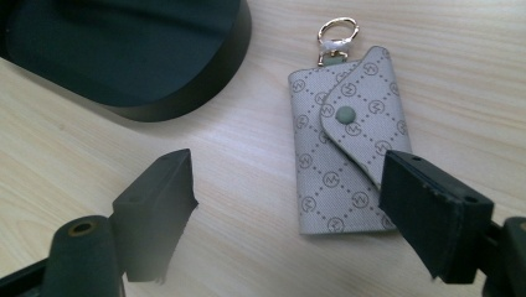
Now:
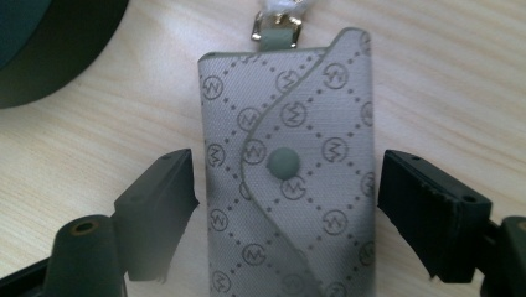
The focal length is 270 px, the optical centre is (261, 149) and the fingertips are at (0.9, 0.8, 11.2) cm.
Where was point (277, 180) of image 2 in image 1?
[342, 125]
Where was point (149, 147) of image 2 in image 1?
[255, 135]
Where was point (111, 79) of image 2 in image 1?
[231, 98]
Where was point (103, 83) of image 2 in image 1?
[227, 101]
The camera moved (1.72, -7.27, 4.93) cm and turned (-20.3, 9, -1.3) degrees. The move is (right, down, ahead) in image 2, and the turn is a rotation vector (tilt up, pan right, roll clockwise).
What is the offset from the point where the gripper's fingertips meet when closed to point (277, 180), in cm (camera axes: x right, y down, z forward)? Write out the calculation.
Match in image 1: (342, 125)
Lens distortion: small
With the camera's turn undone = (342, 125) rotated by (20.3, -9, 1.3) degrees = (304, 25)
Shift in y = 25 - 180 = -155 px
Pixels from centre = 25 - 149 = -124 px
Depth = (focal length · move down - pixels from centre · move ahead) / shift = (270 · (-7.27) - (-124) · 4.93) / (-155) = (-1962.9 - (-611.32)) / (-155) = -1351.58 / (-155) = 8.7 cm
Right of the camera = (x - centre x) · depth / focal length = (277 - 261) · 8.7 / 270 = 0.5 cm
Down from the camera = (y - centre y) · depth / focal length = (180 - 149) · 8.7 / 270 = 1.0 cm
Offset = (right, down, depth) - fingertips = (0.5, 1.0, 8.7) - (0.9, 0.8, 11.2) = (-0.4, 0.2, -2.5) cm
Between the fingers? yes
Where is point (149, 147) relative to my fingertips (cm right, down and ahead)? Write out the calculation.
Match in image 1: (255, 135)
Lens distortion: small
With the camera's turn undone = (255, 135) rotated by (20.3, -9, 1.3) degrees = (211, 31)
Shift in y = 31 - 147 = -116 px
Pixels from centre = 31 - 149 = -118 px
Depth = (focal length · move down - pixels from centre · move ahead) / shift = (270 · (-7.27) - (-118) · 4.93) / (-116) = (-1962.9 - (-581.74)) / (-116) = -1381.16 / (-116) = 11.9 cm
Right of the camera = (x - centre x) · depth / focal length = (149 - 261) · 11.9 / 270 = -4.9 cm
Down from the camera = (y - centre y) · depth / focal length = (147 - 149) · 11.9 / 270 = -0.1 cm
Offset = (right, down, depth) - fingertips = (-4.9, -0.1, 11.9) - (0.9, 0.8, 11.2) = (-5.8, -0.9, 0.7) cm
Between the fingers? no
